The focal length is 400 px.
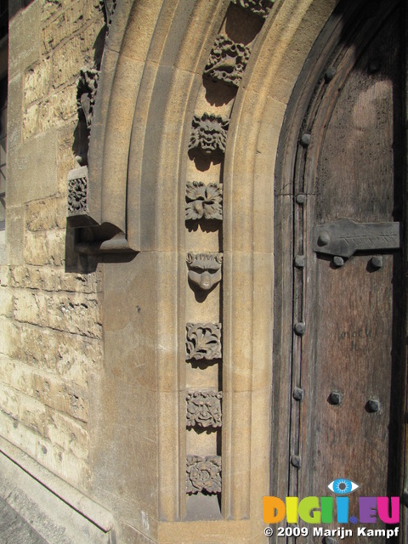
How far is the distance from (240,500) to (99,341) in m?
0.91

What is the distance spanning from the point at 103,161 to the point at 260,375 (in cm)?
109

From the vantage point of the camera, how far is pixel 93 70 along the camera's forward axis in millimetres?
1621

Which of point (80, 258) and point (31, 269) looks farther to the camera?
point (31, 269)

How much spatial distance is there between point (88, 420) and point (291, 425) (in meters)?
0.93

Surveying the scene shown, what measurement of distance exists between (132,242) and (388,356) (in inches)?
43.9

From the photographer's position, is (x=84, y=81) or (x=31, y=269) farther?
(x=31, y=269)

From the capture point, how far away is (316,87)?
166 centimetres

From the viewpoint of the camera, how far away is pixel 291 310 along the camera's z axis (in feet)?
5.68

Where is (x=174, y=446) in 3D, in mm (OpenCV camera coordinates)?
(-120, 717, 1621)

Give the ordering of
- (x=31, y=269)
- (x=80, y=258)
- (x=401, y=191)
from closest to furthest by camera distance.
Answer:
(x=401, y=191) < (x=80, y=258) < (x=31, y=269)

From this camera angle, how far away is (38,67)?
7.12 ft

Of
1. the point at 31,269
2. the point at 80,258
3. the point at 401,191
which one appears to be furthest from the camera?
the point at 31,269

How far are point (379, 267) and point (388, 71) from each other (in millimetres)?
768

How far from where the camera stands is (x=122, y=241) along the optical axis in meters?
1.61

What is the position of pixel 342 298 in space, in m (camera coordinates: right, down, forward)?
(0.58, 0.11, 1.65)

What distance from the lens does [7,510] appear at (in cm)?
210

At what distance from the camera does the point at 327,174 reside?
1.67 m

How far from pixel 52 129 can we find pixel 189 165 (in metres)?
0.90

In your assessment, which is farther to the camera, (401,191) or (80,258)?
(80,258)

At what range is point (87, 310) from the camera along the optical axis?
1862 mm

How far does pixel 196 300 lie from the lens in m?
1.64

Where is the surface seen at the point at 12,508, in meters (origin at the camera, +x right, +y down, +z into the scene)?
(-1.01, 1.25, 2.09)
